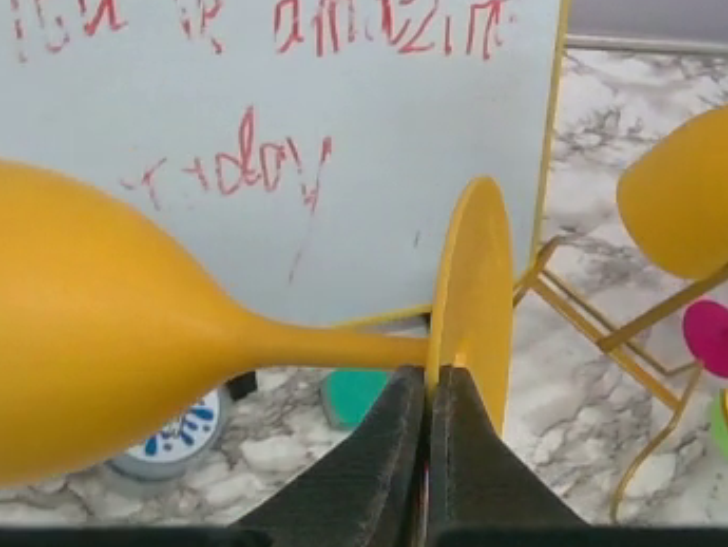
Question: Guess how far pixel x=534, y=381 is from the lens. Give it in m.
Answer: around 0.613 metres

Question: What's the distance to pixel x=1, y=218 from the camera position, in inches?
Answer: around 7.1 inches

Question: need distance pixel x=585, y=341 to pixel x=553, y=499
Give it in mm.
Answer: around 584 millimetres

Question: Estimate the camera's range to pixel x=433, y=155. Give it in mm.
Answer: around 525 millimetres

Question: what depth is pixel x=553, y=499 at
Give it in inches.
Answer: around 3.4 inches

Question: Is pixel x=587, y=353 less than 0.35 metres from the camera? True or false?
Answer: false

